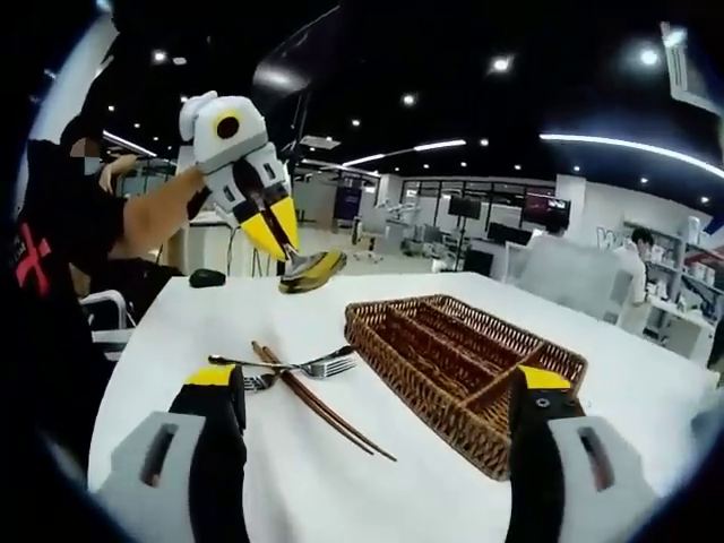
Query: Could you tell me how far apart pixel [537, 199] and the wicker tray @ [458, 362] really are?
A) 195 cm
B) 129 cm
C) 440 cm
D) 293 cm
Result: D)
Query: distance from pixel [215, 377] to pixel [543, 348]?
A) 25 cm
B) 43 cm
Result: B)
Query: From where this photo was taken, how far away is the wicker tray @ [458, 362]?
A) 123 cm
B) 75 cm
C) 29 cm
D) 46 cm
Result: C)
